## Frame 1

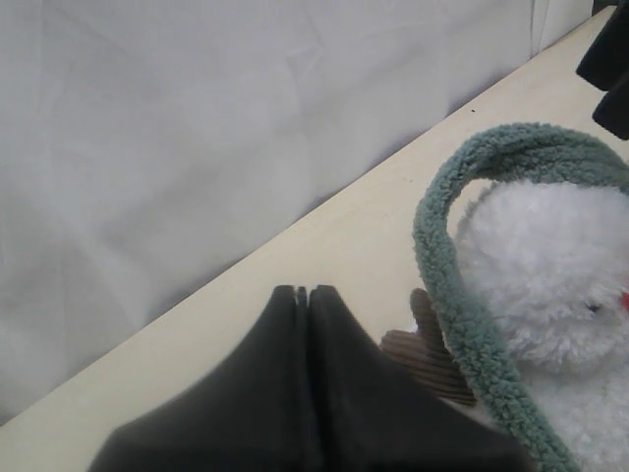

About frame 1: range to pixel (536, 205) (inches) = 9.2
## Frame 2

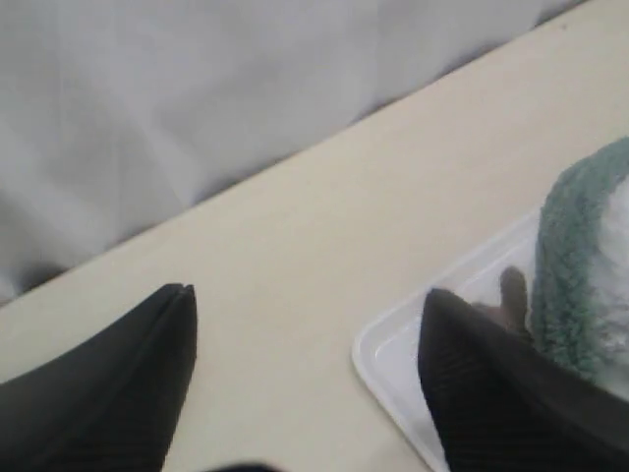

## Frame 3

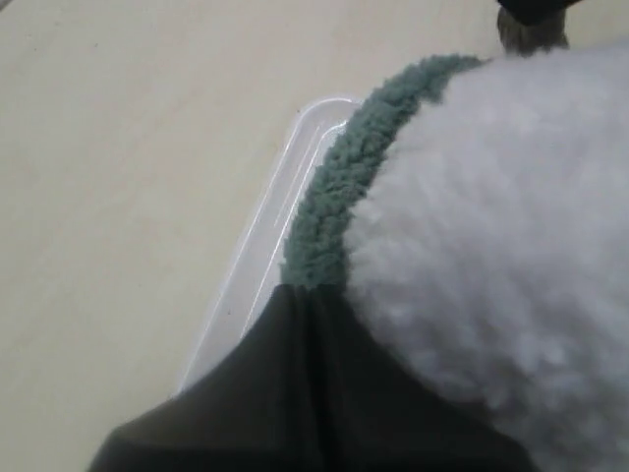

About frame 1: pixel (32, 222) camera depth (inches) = 16.0
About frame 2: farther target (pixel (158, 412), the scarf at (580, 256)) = scarf at (580, 256)
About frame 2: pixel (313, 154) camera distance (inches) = 21.4
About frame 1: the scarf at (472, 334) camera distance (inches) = 8.9
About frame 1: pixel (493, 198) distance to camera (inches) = 9.9
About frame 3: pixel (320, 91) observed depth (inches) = 12.0
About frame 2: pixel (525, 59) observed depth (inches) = 23.1
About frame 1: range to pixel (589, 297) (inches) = 8.4
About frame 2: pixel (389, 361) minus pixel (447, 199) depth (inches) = -3.8
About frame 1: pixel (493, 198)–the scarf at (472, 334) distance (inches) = 2.8
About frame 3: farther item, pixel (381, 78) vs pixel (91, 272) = pixel (381, 78)
